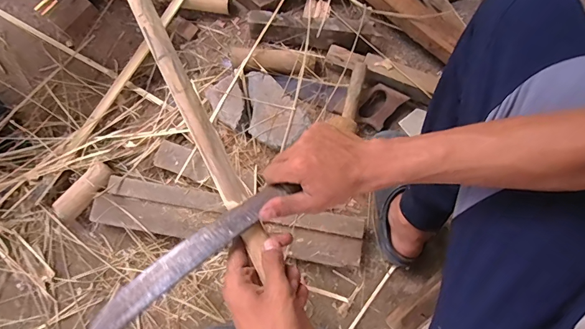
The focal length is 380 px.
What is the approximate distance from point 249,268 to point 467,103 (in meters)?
0.32

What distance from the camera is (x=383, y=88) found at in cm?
82.8

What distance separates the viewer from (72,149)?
2.674 ft

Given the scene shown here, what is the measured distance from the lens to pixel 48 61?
88.2cm

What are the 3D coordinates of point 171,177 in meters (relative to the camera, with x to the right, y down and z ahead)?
(-0.271, 0.030, 0.840)

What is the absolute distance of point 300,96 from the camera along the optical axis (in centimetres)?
84.9

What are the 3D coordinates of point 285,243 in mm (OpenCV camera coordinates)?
(-8, 82, 397)

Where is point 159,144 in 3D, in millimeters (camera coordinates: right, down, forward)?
(-299, -45, 839)

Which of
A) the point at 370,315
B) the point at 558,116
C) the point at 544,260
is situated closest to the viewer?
the point at 558,116

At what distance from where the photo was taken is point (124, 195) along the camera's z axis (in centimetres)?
78.0

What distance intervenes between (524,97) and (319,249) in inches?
18.72

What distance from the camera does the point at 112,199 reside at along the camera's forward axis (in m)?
0.78

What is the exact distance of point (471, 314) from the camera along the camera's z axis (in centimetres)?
40.2

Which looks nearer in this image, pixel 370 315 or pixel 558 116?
pixel 558 116

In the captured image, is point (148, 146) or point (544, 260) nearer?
point (544, 260)

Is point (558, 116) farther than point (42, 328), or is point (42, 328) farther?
point (42, 328)

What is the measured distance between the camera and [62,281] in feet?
2.60

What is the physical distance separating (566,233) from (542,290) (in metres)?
0.06

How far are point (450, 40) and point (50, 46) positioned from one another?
927mm

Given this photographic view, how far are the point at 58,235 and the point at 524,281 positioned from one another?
0.86 m

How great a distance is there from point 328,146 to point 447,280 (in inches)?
7.84

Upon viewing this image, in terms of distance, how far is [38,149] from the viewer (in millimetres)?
815

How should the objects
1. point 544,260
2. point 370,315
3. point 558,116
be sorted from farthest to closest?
point 370,315 → point 544,260 → point 558,116
